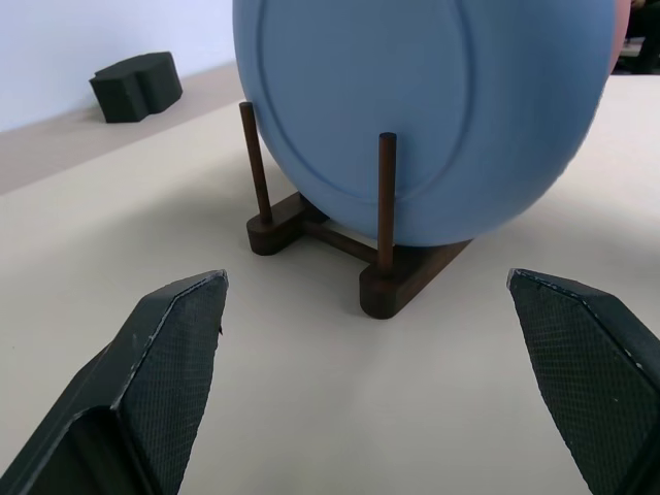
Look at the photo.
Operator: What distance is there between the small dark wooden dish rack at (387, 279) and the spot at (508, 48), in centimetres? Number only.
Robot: 11.4
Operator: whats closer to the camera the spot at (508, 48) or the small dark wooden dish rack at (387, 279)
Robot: spot at (508, 48)
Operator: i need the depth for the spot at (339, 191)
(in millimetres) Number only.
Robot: 213
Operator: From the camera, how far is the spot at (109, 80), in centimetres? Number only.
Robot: 48.2
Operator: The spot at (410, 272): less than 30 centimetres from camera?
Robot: yes
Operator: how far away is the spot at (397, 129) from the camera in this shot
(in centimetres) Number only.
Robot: 17.1
